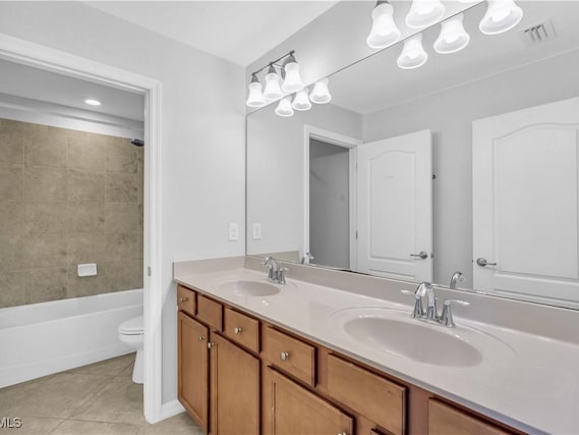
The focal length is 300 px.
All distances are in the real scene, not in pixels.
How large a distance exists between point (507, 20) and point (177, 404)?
247 cm

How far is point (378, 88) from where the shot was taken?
1.48m

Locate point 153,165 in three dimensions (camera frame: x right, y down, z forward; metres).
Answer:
(-0.82, -0.31, 1.79)

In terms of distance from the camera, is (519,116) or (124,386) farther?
(124,386)

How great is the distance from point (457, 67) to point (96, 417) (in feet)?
8.64

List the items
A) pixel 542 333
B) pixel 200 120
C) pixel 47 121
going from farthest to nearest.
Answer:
pixel 47 121 > pixel 200 120 > pixel 542 333

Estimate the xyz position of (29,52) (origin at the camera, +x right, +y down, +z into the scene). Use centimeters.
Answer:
(-126, -80, 141)

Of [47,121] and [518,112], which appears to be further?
[47,121]

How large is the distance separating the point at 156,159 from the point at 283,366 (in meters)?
1.38

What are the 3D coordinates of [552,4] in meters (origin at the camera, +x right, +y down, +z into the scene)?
(0.84, -0.68, 1.01)

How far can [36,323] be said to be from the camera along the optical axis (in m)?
2.42

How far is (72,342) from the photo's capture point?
2416 mm

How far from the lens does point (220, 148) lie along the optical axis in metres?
2.09

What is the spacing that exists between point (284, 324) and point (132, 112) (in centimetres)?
297

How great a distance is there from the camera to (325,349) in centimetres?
94

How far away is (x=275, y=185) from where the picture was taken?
2.10 m

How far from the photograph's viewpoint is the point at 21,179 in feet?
8.65

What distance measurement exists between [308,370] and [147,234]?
132 cm

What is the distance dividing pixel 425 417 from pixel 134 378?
7.23 feet

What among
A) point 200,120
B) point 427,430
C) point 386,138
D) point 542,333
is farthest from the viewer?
point 200,120

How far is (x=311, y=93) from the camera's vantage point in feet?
5.93

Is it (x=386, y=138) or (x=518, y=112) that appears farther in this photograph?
(x=386, y=138)

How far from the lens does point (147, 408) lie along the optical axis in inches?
70.4
